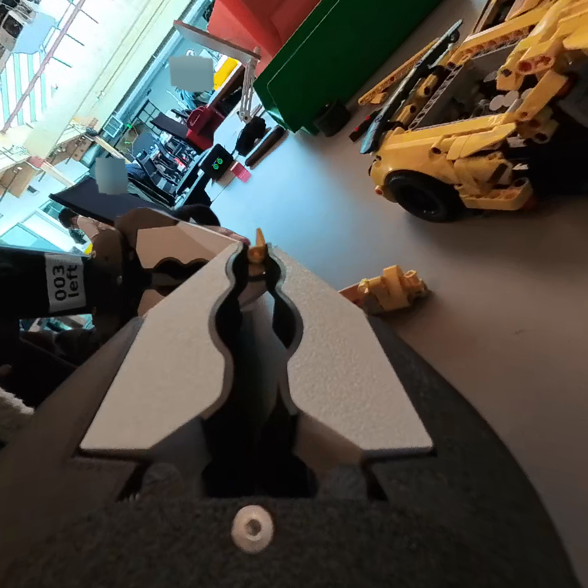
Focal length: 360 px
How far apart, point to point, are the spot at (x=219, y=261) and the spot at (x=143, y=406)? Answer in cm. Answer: ~6 centimeters
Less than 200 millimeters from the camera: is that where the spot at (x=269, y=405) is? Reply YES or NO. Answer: NO
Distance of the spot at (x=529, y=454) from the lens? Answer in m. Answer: ~0.14 meters
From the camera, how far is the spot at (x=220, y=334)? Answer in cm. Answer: ~10 centimeters
